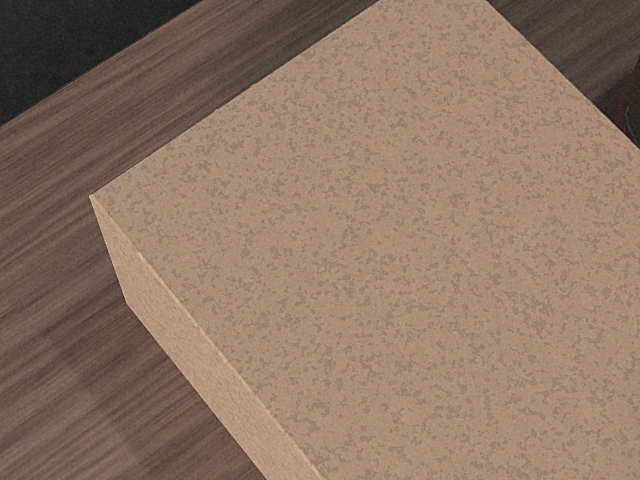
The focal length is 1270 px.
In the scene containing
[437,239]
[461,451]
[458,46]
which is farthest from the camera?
[458,46]

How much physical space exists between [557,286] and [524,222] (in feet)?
0.07

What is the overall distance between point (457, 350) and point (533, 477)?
0.129ft

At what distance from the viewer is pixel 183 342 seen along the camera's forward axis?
0.38m

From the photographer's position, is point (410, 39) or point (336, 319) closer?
point (336, 319)

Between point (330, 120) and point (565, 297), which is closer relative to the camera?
point (565, 297)

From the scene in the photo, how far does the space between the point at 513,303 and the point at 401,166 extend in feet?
0.17

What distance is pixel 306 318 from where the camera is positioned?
1.138ft

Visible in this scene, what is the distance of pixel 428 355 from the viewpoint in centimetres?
34.3

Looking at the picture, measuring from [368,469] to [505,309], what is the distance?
59 mm

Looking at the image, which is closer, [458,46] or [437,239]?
[437,239]

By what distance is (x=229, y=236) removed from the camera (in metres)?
0.36

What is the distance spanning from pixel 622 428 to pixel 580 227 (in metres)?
0.06

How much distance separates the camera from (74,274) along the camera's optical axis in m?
0.44

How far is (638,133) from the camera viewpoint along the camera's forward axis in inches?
17.33

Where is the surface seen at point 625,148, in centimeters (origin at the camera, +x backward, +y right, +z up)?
(-37.0, 8.9, 2.7)

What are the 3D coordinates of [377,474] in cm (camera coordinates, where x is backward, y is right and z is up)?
(-32.9, 1.5, -6.1)

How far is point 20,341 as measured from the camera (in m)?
0.43

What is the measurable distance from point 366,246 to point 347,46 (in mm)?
66

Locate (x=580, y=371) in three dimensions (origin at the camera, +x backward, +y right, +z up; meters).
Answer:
(-0.341, 0.070, -0.035)

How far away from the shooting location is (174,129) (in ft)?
1.53

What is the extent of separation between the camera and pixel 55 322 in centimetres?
43.6

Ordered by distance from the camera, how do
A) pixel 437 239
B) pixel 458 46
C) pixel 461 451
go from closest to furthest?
pixel 461 451 → pixel 437 239 → pixel 458 46
